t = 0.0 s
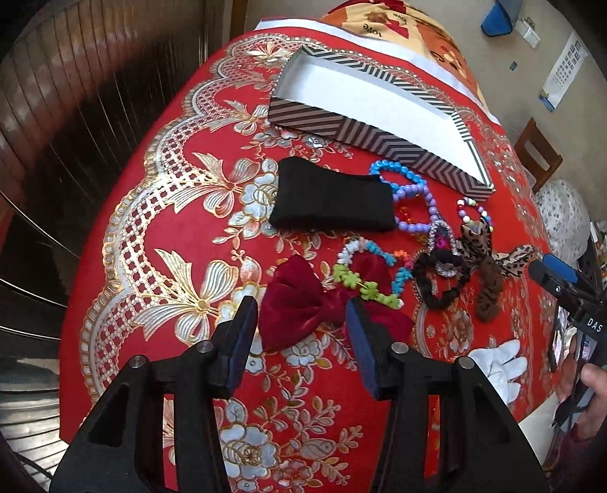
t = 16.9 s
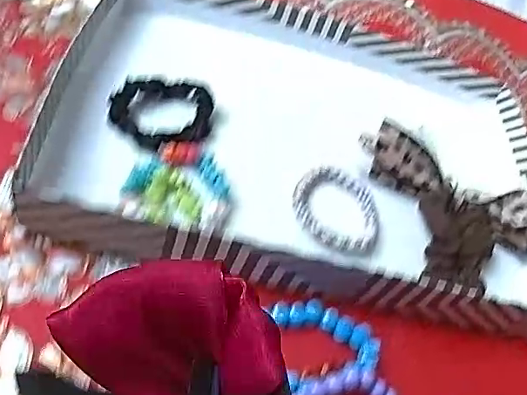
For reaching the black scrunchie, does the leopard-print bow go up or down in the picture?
up
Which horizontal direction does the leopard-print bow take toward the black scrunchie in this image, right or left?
left
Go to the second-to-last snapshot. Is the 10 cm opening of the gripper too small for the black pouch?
no
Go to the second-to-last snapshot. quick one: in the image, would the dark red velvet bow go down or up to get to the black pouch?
up
